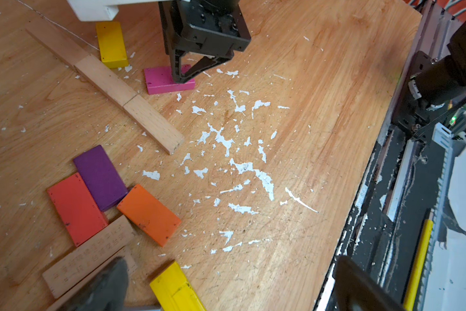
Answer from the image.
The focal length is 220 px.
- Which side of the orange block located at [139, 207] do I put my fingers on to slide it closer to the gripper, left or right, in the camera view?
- left
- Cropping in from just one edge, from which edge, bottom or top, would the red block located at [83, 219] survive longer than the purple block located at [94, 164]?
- top
